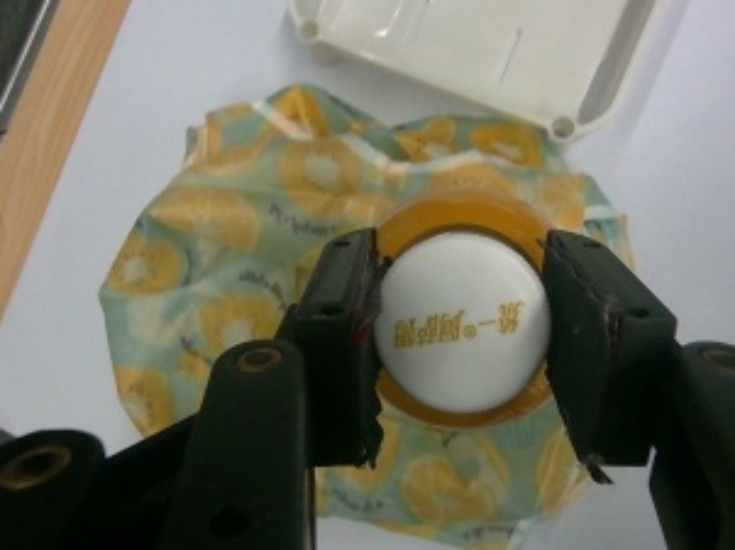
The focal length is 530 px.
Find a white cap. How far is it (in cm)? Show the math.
Position in the image: (460, 326)
Edges: (461, 233), (461, 411)
Apparent size = 411 − 233 = 178 px
Real size ≈ 3.3 cm
Depth = focal length × real size / apparent size = 530 × 3.3 / 178 = 9.8 cm
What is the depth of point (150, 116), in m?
0.377
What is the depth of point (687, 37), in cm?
32.2
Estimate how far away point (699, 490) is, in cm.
6.4
